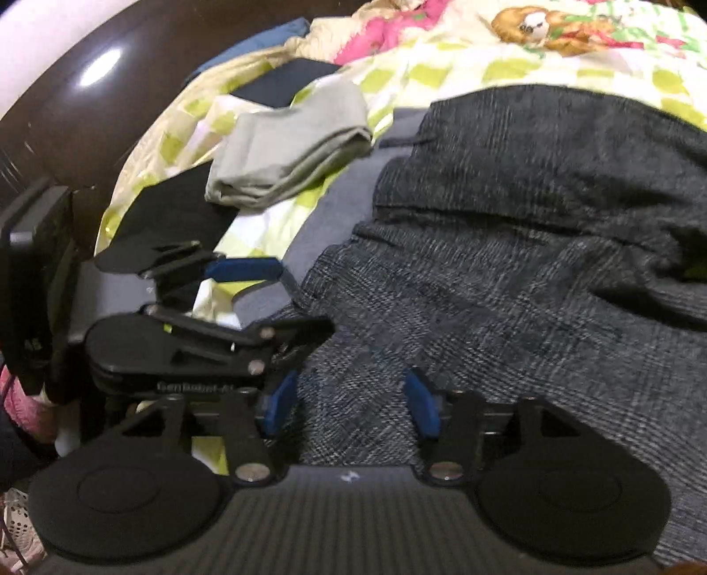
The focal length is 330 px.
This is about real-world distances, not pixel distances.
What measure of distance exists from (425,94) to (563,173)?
0.758 feet

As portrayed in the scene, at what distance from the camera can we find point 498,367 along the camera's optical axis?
13.6cm

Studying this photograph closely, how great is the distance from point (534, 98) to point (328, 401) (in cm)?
27.1

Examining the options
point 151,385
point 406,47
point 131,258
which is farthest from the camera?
point 406,47

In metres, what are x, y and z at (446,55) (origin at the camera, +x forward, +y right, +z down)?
(0.354, 0.138, -0.339)

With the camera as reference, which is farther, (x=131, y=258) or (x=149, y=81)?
(x=149, y=81)

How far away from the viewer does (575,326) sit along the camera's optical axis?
0.410 ft

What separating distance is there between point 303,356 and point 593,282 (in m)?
0.168

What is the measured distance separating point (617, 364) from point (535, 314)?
4.9 cm

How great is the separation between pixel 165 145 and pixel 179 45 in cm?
43.6

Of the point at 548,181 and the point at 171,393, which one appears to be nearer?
the point at 171,393

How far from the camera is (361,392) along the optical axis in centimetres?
16.8

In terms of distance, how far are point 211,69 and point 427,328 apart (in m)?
0.757

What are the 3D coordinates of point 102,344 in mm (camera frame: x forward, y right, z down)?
(130, -122, 23)

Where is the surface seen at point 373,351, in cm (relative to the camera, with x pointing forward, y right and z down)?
(18.0, 1.4, 2.9)

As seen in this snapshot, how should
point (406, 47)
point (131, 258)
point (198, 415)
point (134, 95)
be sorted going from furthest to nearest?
point (134, 95) > point (406, 47) > point (131, 258) > point (198, 415)

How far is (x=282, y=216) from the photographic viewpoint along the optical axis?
316mm

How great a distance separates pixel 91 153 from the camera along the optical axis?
616mm

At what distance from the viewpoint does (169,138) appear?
0.540 m

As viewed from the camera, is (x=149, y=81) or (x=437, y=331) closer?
(x=437, y=331)

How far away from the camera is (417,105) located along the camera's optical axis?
32.3 cm

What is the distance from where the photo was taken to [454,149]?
22.3 centimetres

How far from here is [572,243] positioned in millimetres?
146
